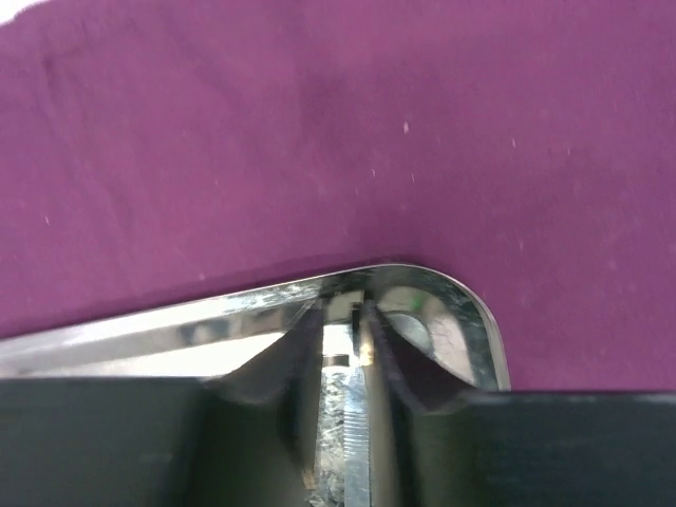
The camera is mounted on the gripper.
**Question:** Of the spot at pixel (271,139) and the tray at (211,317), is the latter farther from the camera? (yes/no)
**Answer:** Yes

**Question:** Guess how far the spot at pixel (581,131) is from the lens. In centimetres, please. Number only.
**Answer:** 12

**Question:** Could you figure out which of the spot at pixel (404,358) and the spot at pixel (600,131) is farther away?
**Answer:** spot at pixel (600,131)

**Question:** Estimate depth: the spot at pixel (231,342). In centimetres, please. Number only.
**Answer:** 16

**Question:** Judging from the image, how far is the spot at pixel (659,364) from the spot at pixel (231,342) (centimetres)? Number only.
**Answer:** 15

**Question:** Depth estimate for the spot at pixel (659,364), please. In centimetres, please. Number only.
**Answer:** 14

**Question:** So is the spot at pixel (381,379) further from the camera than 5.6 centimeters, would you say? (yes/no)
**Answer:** Yes

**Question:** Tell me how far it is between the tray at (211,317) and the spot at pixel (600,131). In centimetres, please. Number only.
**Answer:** 15

